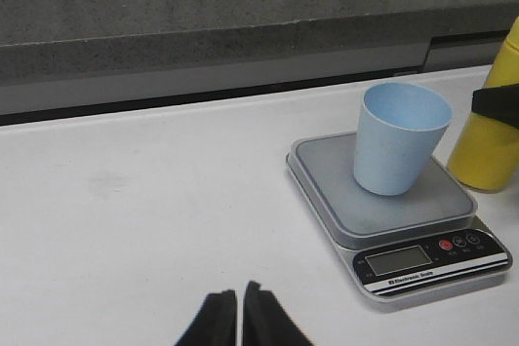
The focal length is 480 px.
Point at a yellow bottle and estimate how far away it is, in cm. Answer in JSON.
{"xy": [490, 153], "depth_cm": 48.0}
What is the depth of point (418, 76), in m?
0.69
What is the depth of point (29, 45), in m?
0.50
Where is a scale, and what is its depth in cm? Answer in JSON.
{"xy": [402, 222], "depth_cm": 42.6}
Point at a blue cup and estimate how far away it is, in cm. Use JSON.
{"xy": [398, 138], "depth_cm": 38.9}
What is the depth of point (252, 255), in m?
0.44
